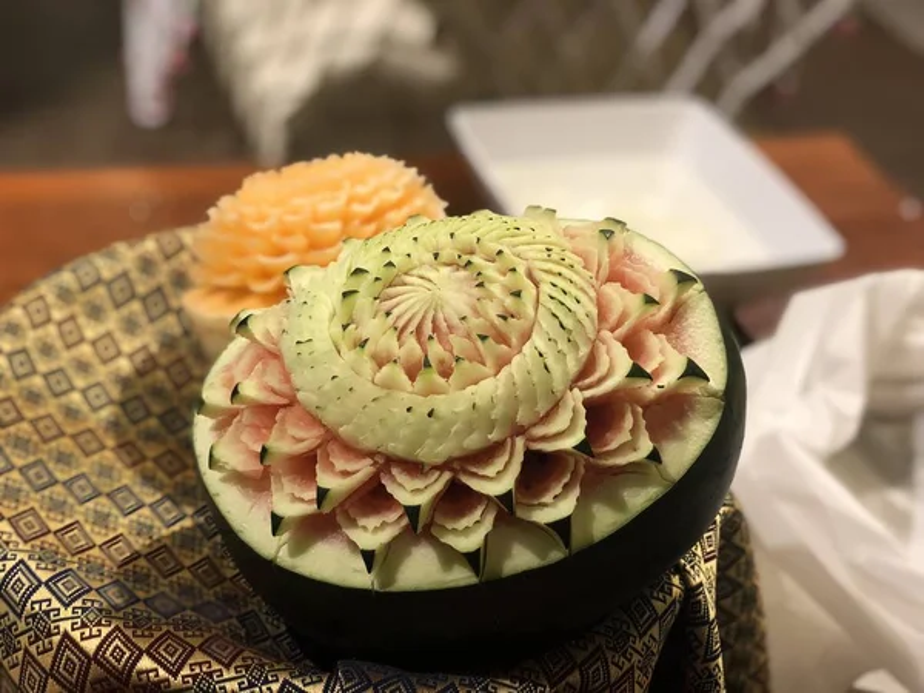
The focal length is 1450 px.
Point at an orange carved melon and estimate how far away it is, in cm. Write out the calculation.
Position in the image: (294, 230)
Endpoints: (184, 297), (405, 165)
Span in pixels = √((405 - 184)² + (297 - 165)²) = 257 px
Real span ≈ 14.2 cm
Depth = focal length × real span / span in pixels = 1450 × 14.2 / 257 = 80.1 cm
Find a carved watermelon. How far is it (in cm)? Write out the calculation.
Position in the image: (468, 435)
Endpoints: (219, 508), (736, 356)
Span in pixels = √((736 - 219)² + (508 - 356)²) = 539 px
Real span ≈ 23.2 cm
Depth = focal length × real span / span in pixels = 1450 × 23.2 / 539 = 62.4 cm
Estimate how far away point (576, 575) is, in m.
0.610
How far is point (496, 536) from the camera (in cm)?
60.9
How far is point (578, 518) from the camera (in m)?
0.610
